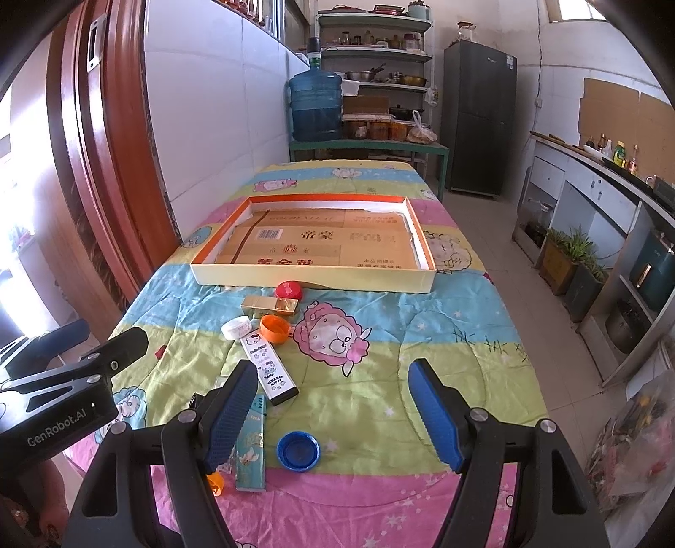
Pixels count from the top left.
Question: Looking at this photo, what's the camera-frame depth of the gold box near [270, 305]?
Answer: 26.1 cm

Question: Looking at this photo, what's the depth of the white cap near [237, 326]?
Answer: 23.8 cm

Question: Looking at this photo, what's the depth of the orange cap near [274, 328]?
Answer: 23.5 cm

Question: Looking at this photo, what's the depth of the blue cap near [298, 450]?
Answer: 16.5 cm

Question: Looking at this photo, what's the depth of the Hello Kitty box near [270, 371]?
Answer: 20.9 cm

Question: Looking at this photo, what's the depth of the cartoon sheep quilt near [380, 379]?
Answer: 21.3 cm

